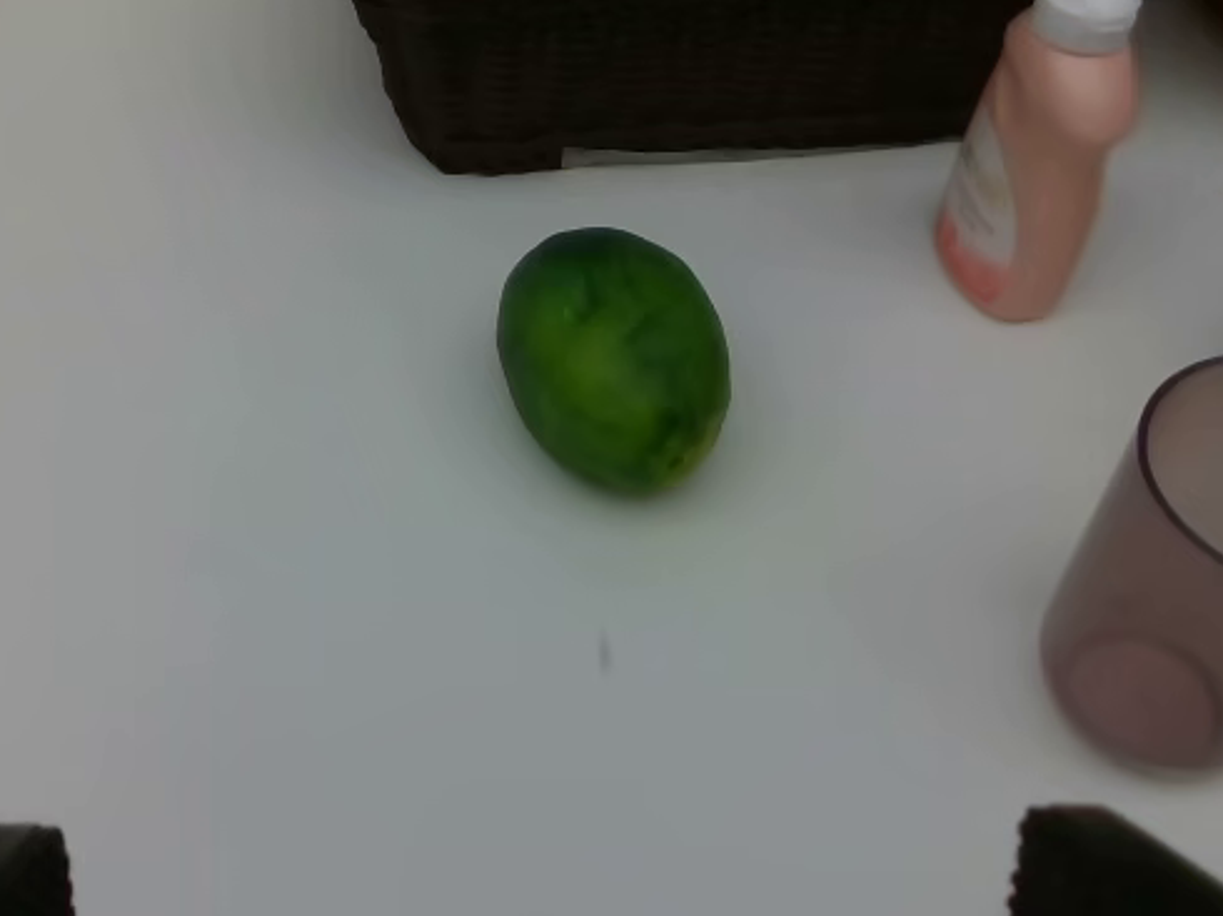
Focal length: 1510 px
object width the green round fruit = 0.06 m
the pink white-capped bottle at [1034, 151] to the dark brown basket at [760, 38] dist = 0.10 m
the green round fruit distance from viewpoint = 0.42 m
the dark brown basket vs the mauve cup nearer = the mauve cup
